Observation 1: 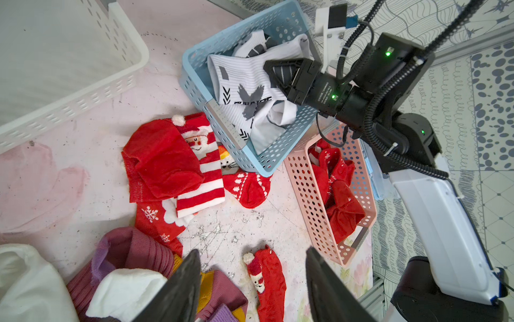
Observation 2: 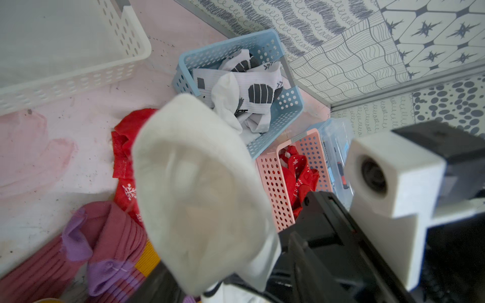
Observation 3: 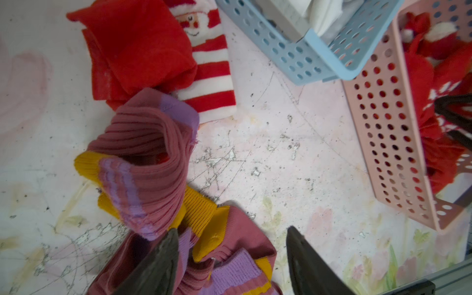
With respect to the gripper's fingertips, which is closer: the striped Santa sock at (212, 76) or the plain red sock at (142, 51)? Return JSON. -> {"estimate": "striped Santa sock"}
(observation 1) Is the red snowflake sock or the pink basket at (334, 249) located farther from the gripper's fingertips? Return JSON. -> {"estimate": "pink basket"}
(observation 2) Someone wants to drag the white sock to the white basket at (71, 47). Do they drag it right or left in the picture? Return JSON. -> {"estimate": "left"}
